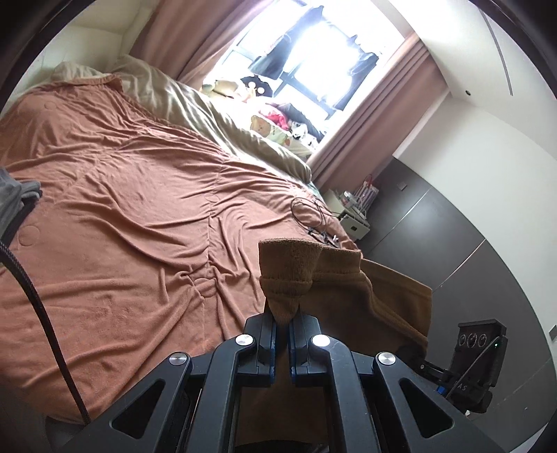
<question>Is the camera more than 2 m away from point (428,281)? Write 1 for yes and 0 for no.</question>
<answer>0</answer>
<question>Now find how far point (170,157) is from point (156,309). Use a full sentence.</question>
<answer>The distance from point (156,309) to point (170,157) is 0.572 m.</answer>
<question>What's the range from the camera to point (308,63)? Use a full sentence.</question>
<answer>Seen from the camera, point (308,63) lies at a depth of 1.723 m.</answer>
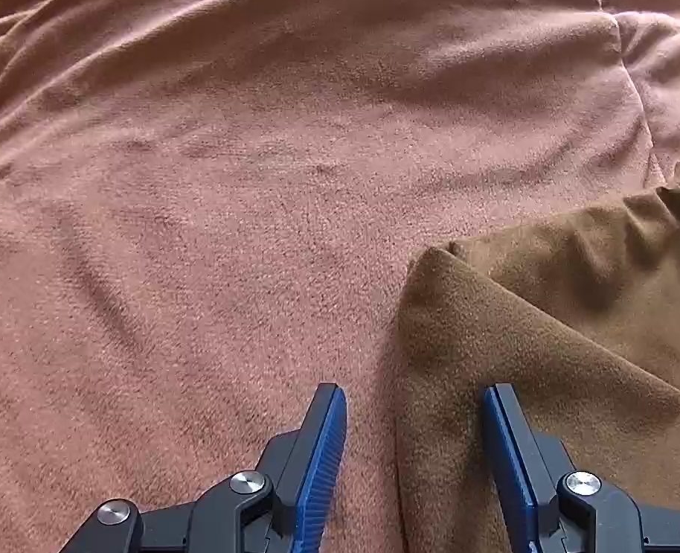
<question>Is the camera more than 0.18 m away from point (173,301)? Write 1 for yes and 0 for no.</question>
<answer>0</answer>
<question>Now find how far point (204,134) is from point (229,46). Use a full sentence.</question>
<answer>The distance from point (229,46) to point (204,134) is 0.053 m.</answer>
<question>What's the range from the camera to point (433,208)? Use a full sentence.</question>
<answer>Seen from the camera, point (433,208) lies at a depth of 0.173 m.</answer>
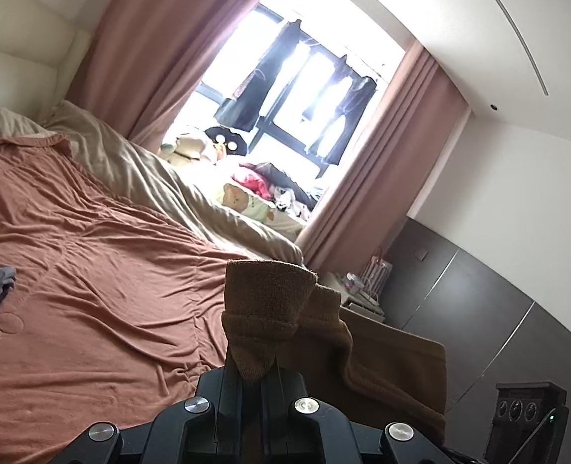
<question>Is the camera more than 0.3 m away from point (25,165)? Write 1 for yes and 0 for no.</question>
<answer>1</answer>
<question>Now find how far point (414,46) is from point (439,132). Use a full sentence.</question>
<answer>The distance from point (439,132) to point (414,46) is 0.705 m.</answer>
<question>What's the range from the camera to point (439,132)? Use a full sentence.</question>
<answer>Seen from the camera, point (439,132) lies at a depth of 2.145 m.</answer>
